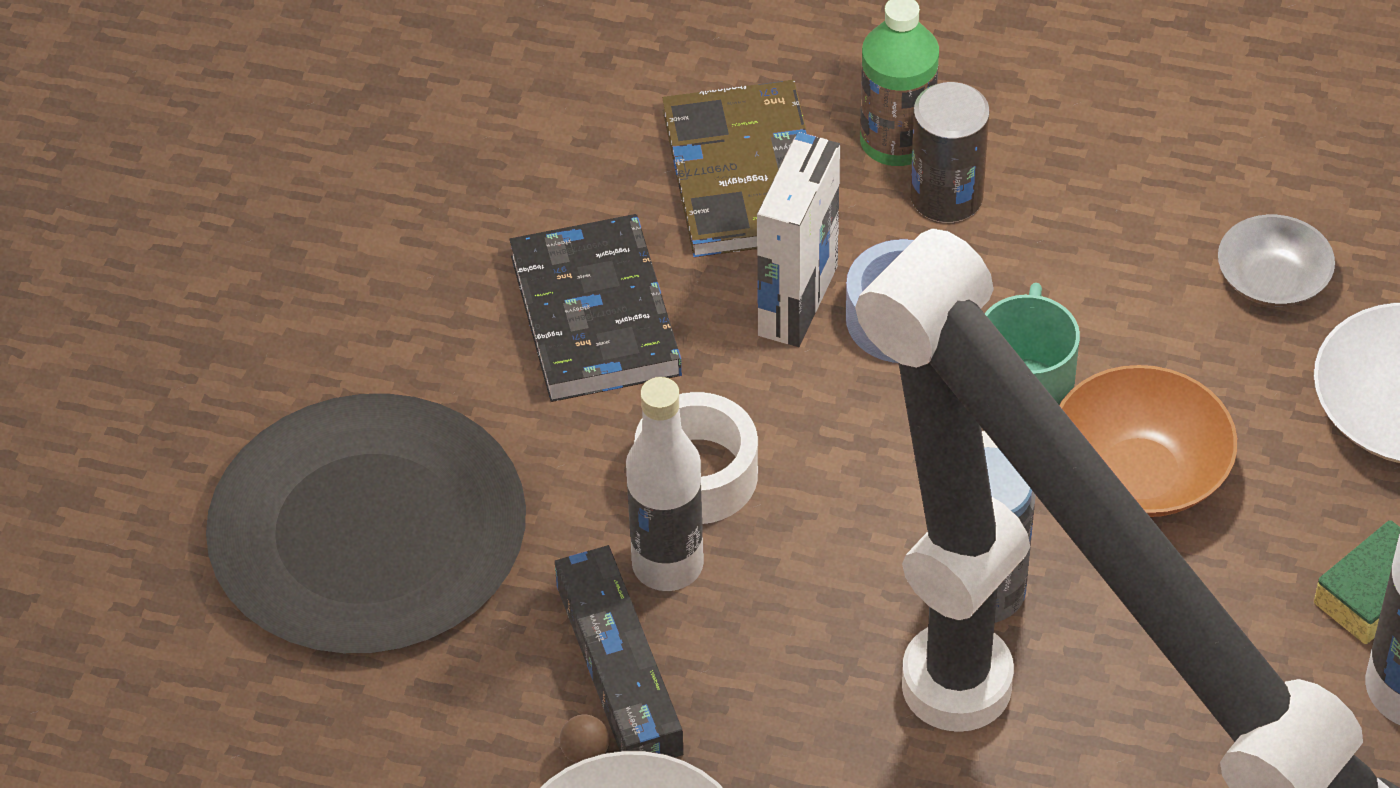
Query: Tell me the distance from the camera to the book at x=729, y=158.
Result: 10.4 feet
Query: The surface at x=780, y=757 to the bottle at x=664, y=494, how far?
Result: 0.8 feet
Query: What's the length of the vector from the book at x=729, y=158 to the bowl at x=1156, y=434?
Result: 1.6 feet
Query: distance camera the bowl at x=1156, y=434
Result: 9.8 feet
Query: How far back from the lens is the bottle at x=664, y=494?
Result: 9.1 feet
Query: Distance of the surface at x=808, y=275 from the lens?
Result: 9.8 feet
